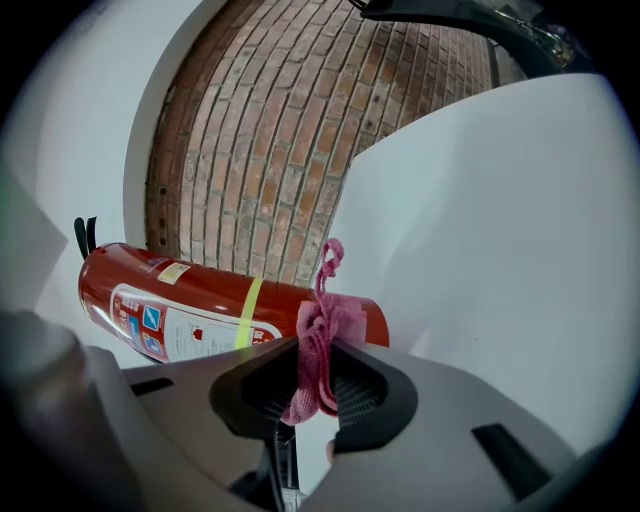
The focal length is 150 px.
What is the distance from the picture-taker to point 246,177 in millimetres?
403

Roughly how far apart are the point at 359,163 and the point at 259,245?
400 millimetres

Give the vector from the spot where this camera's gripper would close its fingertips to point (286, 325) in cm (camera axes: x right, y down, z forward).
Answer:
(-1.9, -0.1, 1.8)

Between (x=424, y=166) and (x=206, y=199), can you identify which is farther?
(x=206, y=199)

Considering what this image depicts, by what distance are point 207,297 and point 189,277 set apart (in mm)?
34

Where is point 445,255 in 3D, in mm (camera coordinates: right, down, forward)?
(114, -8, 109)

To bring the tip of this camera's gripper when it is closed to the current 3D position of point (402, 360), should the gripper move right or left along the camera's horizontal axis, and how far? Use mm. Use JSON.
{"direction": "right", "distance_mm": 49}

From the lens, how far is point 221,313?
0.115 metres

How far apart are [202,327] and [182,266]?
7.8 cm

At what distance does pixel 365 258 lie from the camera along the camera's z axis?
24.2cm

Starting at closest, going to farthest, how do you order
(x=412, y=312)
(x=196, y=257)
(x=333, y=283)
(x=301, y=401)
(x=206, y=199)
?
(x=301, y=401)
(x=412, y=312)
(x=333, y=283)
(x=206, y=199)
(x=196, y=257)

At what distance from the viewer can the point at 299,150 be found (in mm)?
386

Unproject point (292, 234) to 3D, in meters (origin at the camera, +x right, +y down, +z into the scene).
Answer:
(-0.079, -0.102, 0.494)

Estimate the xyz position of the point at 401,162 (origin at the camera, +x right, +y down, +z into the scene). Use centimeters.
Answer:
(12.8, -15.4, 18.3)

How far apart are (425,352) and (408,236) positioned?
0.123m

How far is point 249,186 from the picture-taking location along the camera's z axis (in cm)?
41.6

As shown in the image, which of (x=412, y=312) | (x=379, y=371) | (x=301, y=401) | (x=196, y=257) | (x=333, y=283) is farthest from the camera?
(x=196, y=257)

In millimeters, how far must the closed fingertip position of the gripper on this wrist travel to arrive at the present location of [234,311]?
66

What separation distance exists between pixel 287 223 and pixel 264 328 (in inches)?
16.08

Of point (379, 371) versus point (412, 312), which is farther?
point (412, 312)

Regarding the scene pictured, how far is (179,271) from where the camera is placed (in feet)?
0.412

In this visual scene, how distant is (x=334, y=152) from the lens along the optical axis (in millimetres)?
396

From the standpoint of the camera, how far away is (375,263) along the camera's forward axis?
21.2 centimetres

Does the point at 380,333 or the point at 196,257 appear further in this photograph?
the point at 196,257

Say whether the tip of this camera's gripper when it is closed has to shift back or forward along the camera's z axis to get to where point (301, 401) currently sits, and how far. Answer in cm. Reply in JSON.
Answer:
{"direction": "back", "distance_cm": 2.1}

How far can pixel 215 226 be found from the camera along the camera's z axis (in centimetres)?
45.4

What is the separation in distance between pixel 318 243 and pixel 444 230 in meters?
0.419
